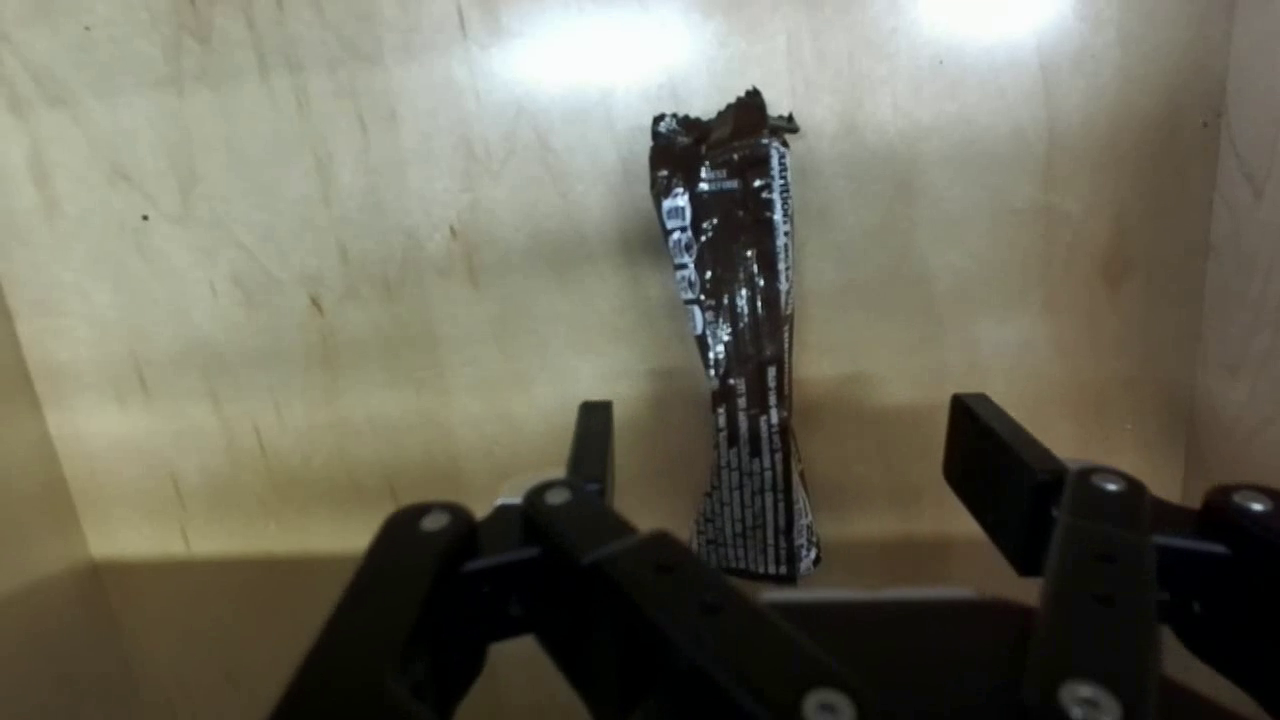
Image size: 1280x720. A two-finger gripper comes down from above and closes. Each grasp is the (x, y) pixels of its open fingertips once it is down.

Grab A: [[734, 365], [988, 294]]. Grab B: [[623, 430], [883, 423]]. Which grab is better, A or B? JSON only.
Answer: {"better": "B", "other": "finger_hits_object"}

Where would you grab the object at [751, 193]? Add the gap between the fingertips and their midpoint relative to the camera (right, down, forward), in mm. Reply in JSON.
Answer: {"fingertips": [[655, 350], [830, 338]], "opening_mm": 47, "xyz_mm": [26, -2, 196]}

